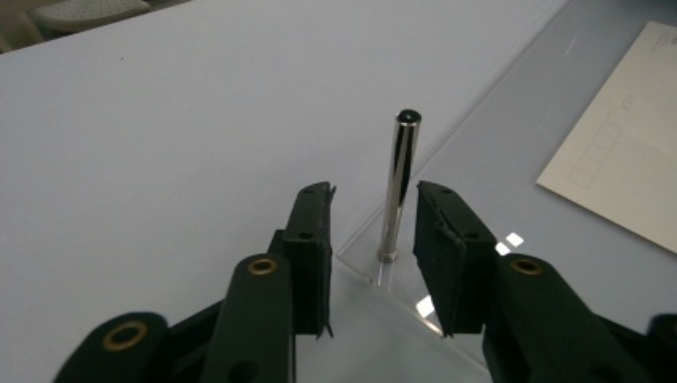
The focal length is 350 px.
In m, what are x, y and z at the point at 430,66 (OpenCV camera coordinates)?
(0.057, -0.078, 0.216)

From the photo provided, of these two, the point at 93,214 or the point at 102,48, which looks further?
the point at 102,48

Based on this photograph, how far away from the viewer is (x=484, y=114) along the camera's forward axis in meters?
0.187

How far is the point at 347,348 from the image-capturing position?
0.117 m

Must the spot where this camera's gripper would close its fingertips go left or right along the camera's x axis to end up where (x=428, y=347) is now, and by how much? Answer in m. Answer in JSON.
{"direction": "right", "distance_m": 0.021}

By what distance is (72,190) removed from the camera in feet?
0.545

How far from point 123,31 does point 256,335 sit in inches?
11.65

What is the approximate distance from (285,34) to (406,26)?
8.7cm

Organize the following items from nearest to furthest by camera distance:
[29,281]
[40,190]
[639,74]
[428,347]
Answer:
[428,347] → [29,281] → [40,190] → [639,74]

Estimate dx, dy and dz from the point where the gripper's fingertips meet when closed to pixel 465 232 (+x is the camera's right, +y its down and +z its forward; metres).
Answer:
(0.018, 0.001, -0.039)

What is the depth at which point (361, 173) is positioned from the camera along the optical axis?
0.541ft

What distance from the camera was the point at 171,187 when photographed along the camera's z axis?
16.5 cm

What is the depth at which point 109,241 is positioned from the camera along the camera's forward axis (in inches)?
5.82

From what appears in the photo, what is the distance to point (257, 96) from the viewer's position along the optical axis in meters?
0.205

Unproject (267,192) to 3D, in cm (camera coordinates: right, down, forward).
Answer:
(-3.3, 0.0, 16.0)

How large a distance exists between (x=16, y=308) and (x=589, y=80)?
29.9cm

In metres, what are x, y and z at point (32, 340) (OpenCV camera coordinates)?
(-0.110, 0.053, 0.124)

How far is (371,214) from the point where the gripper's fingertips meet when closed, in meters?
0.037

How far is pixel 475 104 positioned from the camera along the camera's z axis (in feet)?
0.630

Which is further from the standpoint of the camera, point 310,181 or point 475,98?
point 475,98

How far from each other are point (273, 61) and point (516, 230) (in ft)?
0.577

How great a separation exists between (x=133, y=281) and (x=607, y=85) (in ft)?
0.858

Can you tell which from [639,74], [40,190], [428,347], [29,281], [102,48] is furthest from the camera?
[102,48]

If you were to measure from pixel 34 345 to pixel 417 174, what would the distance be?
0.163m

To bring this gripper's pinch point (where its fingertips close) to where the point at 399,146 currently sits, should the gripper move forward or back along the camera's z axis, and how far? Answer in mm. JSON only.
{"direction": "back", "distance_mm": 39}

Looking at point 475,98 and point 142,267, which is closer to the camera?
point 142,267

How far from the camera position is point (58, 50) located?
248 millimetres
